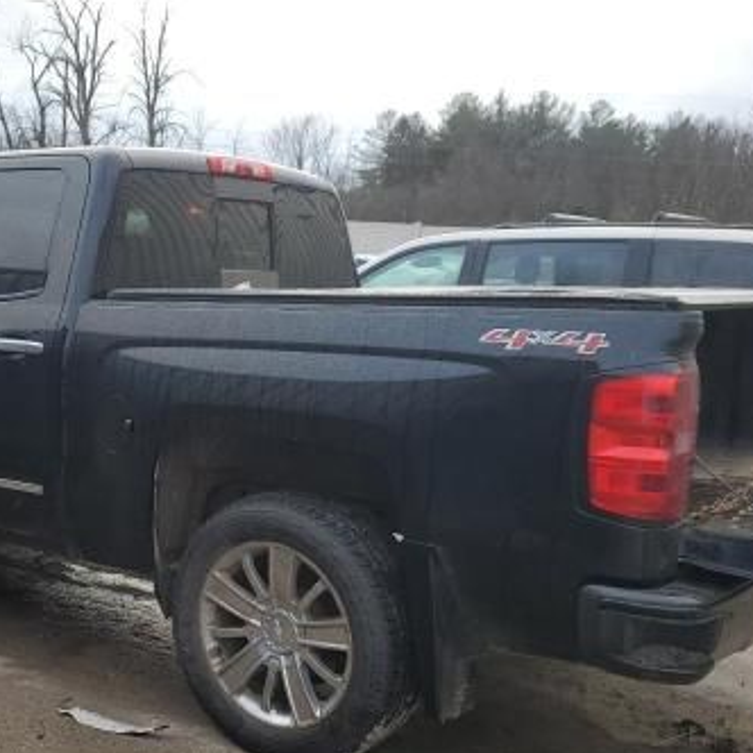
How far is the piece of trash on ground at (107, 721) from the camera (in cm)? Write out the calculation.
Edges: (58, 712), (164, 732)
Physical size ≈ 37.8 cm
Size in the image = √((164 - 58)² + (732 - 712)²) = 108 px
Focal length ≈ 1160 px
Distance = focal length · physical size / size in the image = 1160 · 37.8 / 108 = 406.0 cm
